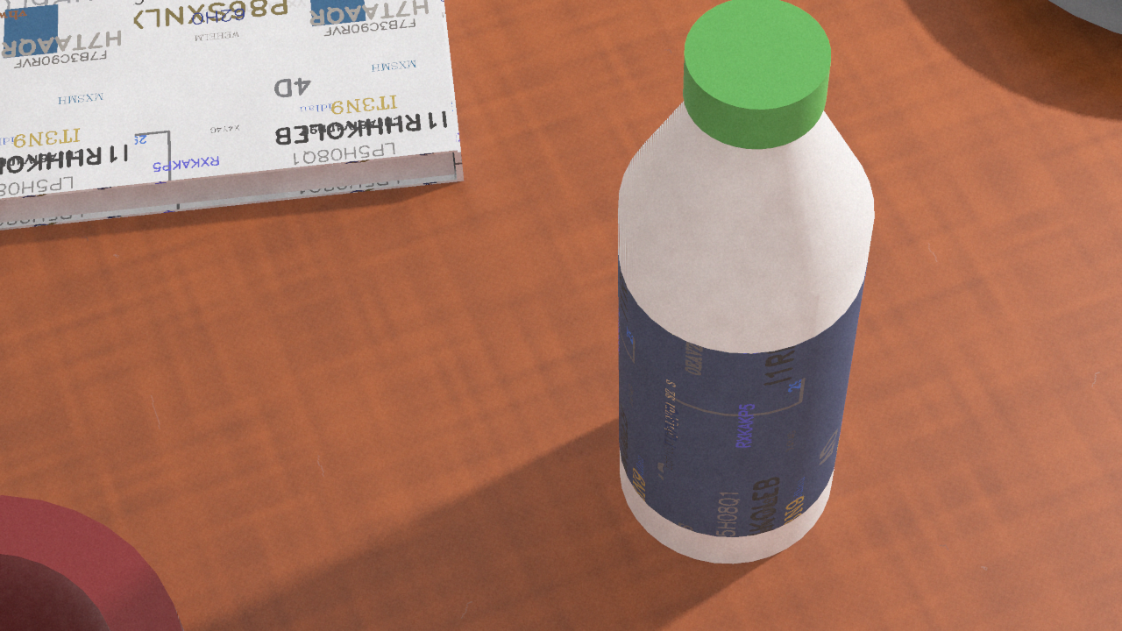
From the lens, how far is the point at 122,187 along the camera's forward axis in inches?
24.85

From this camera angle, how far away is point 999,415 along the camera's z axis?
0.59 meters

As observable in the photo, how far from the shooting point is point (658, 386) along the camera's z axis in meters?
0.51

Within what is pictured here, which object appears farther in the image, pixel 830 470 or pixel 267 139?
pixel 267 139

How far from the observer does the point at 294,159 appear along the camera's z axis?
24.84 inches

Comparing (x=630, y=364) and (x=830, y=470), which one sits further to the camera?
(x=830, y=470)

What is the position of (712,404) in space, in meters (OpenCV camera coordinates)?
(0.035, 0.021, 0.506)

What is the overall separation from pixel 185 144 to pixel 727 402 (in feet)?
0.69

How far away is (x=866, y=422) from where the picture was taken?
0.59 metres

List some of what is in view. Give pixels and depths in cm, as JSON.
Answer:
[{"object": "bottle", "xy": [740, 291], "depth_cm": 47.0}]

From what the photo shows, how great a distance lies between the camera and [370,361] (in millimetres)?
609

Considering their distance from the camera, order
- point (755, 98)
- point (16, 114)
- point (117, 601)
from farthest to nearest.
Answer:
point (16, 114) > point (117, 601) > point (755, 98)

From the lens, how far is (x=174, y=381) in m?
0.61

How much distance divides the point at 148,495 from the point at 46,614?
49mm

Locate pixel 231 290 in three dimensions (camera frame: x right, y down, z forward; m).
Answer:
(-0.094, -0.007, 0.624)

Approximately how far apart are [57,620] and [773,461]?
0.19 m

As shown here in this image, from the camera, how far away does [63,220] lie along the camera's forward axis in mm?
638

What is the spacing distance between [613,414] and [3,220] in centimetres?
19.0
